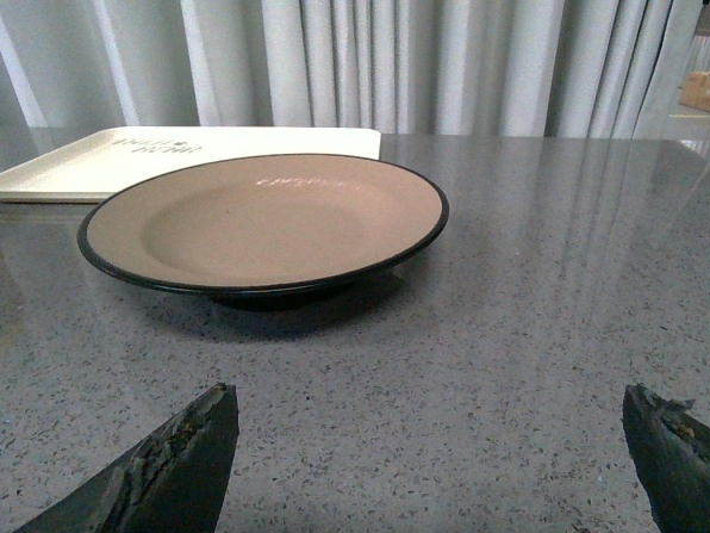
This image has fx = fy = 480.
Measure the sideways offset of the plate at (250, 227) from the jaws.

11 centimeters to the left

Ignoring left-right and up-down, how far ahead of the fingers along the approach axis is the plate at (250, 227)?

About 25 centimeters

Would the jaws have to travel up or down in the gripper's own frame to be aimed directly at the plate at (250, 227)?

Down

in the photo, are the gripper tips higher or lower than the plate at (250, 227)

Lower

